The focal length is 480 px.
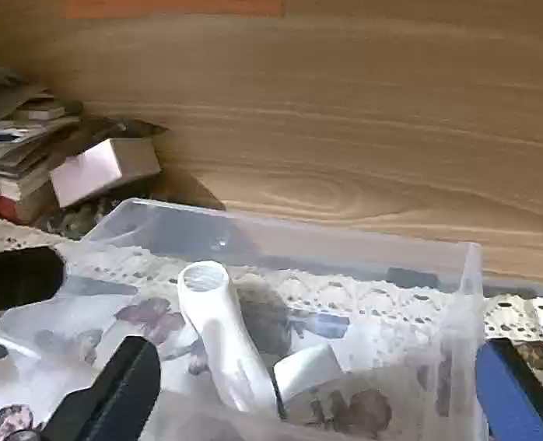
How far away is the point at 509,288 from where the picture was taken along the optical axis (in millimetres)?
344

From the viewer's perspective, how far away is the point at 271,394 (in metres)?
0.263

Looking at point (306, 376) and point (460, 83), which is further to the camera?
point (460, 83)

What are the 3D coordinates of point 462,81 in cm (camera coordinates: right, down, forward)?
(14.2, -10.5, 32.9)

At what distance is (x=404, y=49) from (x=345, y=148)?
96mm

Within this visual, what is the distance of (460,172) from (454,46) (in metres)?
0.103

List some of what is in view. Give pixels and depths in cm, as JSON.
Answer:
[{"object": "small white box", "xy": [102, 169], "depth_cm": 37.0}, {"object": "white plug adapter", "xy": [308, 369], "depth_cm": 25.3}]

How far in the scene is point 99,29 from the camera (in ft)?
1.278

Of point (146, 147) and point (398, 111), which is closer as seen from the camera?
point (398, 111)

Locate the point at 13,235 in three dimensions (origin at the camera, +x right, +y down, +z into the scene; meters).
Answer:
(-0.226, 0.012, 0.377)

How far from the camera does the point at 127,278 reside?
0.377 m

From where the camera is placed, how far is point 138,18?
0.375 metres

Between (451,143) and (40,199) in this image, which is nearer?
(451,143)

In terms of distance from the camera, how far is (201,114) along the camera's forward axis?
0.405 meters

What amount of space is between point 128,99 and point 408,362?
1.061ft

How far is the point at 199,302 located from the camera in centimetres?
30.9

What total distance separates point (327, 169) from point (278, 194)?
5.0 cm

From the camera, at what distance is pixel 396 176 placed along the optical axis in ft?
1.259
